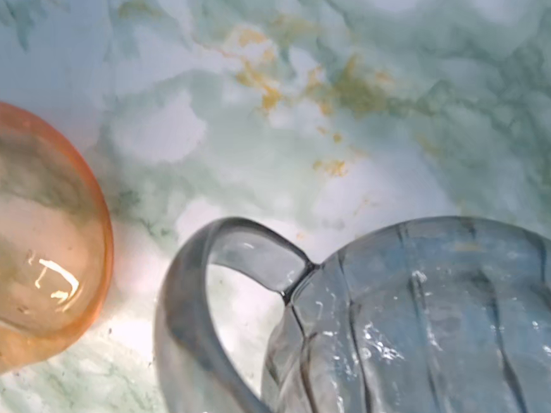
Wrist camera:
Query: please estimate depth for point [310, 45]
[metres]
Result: 0.169 metres
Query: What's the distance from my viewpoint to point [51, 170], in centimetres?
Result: 18.9 centimetres
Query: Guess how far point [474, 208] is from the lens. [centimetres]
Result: 16.4 centimetres
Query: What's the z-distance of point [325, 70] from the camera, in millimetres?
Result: 169 millimetres
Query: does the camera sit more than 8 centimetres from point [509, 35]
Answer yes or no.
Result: Yes
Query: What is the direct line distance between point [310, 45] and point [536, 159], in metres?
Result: 0.094 metres
